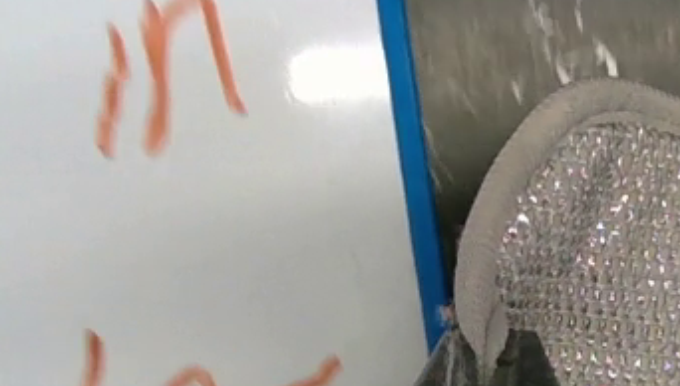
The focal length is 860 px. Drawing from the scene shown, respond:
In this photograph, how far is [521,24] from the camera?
19.0 cm

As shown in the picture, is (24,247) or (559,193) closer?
(559,193)

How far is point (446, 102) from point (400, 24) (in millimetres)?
20

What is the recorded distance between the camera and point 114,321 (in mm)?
203

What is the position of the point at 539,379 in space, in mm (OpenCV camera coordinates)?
(26, 25, 111)

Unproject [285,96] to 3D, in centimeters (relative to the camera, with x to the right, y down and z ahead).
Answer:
(-1.1, -2.1, 19.7)

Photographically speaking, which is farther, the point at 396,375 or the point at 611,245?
the point at 396,375

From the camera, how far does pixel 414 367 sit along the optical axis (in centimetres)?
19.5

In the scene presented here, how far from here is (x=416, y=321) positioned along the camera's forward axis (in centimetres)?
19.4

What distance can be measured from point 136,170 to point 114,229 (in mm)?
14

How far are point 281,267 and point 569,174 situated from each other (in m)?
0.072

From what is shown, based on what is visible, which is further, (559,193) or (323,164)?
(323,164)

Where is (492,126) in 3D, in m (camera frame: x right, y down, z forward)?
(0.034, -0.015, 0.192)

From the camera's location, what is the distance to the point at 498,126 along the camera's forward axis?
0.191 meters

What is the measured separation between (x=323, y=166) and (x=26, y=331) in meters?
0.074

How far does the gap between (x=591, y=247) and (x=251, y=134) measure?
81mm

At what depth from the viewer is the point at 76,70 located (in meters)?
0.203

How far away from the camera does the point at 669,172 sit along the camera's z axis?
15.5 centimetres

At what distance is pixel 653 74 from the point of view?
0.610 feet

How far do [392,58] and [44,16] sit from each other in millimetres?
74

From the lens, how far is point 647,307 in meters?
0.156
